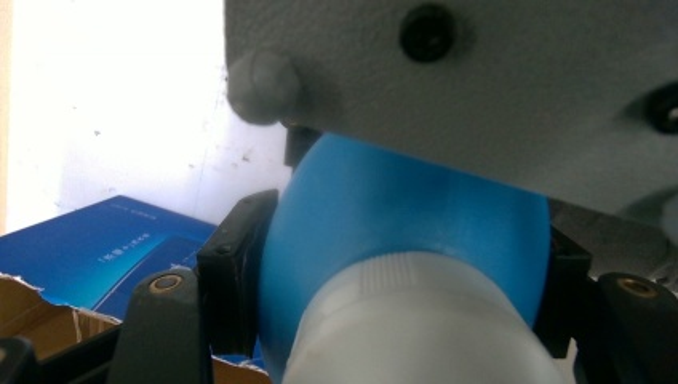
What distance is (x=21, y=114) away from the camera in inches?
13.86

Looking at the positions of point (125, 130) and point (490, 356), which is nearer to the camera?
point (490, 356)

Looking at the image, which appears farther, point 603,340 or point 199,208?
point 199,208

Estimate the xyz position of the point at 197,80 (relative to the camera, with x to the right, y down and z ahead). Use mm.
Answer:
(-134, -106, 327)

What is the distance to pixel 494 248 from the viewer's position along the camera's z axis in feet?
0.223

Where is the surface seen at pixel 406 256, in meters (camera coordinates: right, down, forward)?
(0.012, 0.012, 0.062)

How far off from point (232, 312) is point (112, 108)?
0.351m

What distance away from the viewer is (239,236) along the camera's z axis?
81 mm

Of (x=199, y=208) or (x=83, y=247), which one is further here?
(x=199, y=208)

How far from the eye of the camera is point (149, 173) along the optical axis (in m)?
0.358

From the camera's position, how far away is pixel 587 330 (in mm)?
67

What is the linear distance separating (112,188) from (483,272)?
0.403 m

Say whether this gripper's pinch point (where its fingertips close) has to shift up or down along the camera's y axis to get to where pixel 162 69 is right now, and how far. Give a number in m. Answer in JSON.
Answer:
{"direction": "up", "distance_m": 0.124}

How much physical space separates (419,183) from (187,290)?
5.0cm

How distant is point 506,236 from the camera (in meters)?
0.069

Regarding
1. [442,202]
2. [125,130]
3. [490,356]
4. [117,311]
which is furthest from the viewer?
[125,130]

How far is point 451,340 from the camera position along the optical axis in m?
0.045

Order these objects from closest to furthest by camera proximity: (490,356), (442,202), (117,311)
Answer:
(490,356), (442,202), (117,311)

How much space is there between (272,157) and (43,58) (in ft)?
0.790

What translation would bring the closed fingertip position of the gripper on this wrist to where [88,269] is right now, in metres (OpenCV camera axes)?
(-0.187, 0.047, 0.130)

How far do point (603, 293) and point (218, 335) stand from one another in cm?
7.9

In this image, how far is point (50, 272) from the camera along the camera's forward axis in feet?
0.750

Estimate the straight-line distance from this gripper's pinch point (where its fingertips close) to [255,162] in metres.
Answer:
0.252

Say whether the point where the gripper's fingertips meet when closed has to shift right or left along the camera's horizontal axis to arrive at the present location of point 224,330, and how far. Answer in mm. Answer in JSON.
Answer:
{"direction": "left", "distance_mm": 35}

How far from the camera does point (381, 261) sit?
0.062 m

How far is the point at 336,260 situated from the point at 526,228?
4.0 centimetres

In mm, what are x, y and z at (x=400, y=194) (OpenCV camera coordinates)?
(12, 0, 67)
